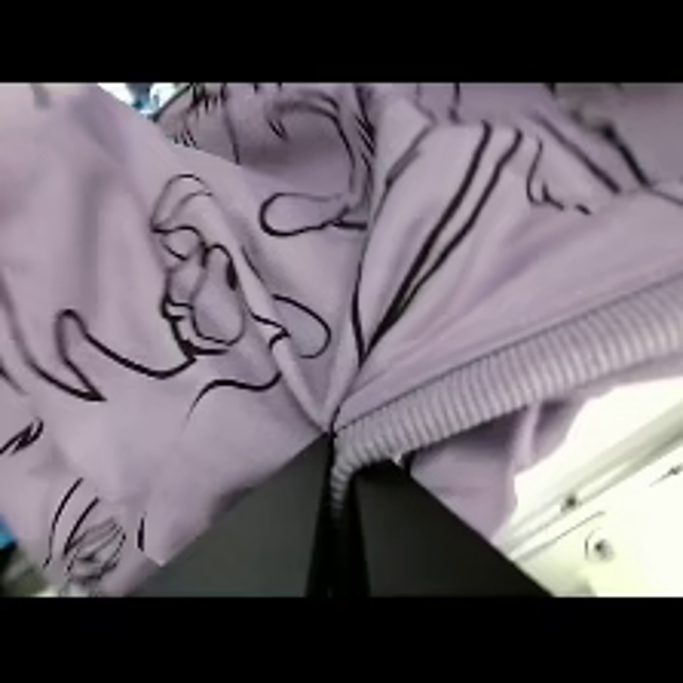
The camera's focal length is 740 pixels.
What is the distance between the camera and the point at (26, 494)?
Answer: 33.9 cm.
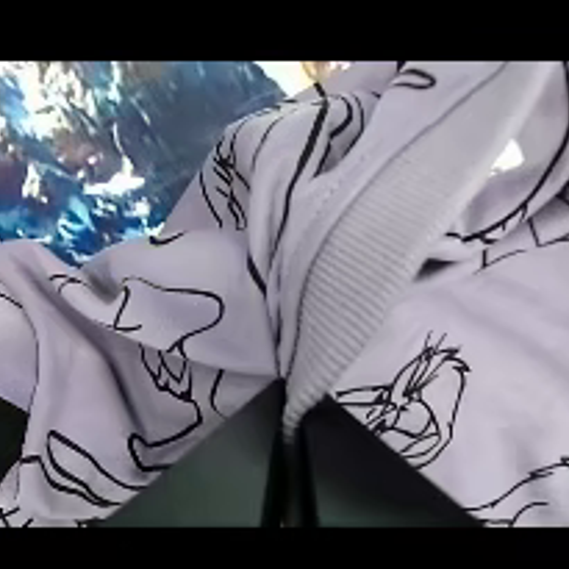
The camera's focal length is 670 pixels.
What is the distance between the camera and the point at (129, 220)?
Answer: 27.2 cm.
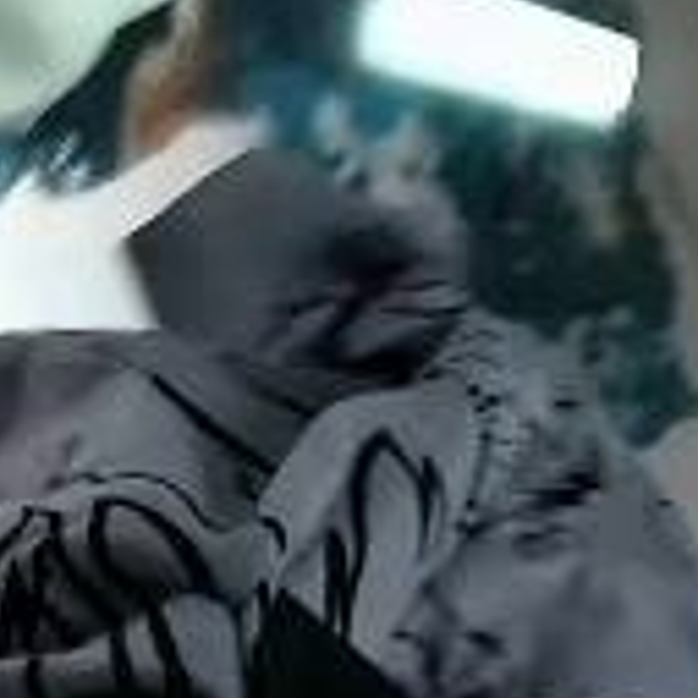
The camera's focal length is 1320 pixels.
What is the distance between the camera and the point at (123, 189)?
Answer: 39.4 cm.
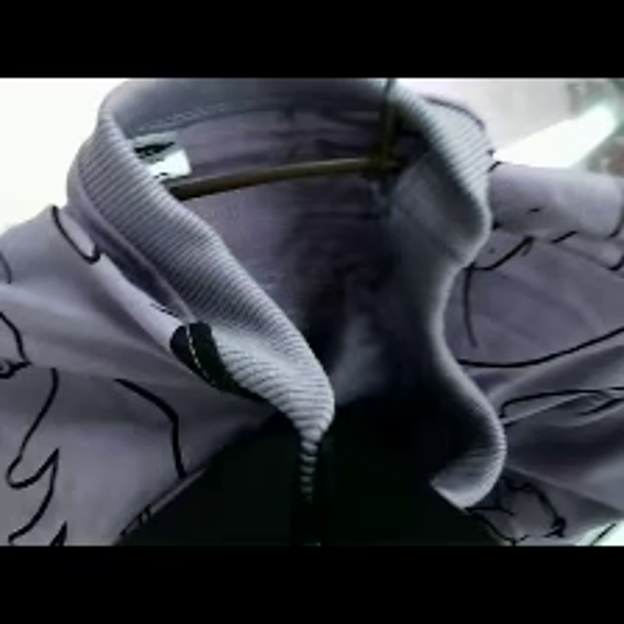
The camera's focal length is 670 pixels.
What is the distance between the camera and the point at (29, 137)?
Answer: 59.7 cm.
